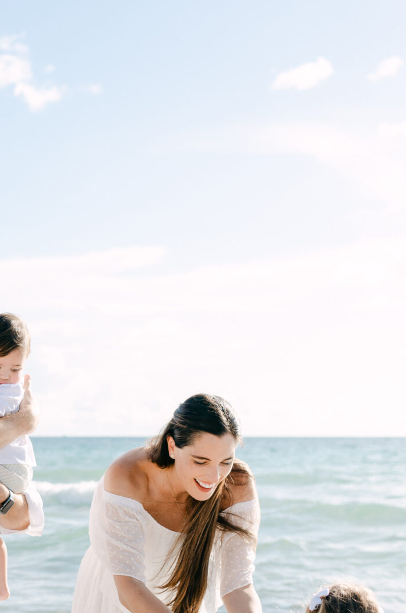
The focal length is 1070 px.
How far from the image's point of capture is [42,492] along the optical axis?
30.2m

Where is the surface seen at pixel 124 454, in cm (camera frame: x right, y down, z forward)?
(-29, 55, 386)

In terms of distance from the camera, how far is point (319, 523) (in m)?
20.6

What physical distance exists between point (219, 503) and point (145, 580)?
0.39m

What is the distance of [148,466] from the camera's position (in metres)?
3.74

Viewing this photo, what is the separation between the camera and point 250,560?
3.71m

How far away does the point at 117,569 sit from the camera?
3.61m

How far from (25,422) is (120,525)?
0.50 meters

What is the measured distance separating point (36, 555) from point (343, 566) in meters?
4.50

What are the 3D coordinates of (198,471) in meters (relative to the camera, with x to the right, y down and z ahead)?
(-0.01, 0.55, 3.50)

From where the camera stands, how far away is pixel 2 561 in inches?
155

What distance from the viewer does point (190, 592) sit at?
3.73 metres

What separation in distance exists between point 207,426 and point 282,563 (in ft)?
40.3

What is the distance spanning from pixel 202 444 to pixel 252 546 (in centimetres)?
59

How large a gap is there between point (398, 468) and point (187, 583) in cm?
3737

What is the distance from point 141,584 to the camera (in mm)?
3552

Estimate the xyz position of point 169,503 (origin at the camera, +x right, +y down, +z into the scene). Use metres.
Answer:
(-0.12, 0.71, 3.78)

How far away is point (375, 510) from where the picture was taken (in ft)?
72.4
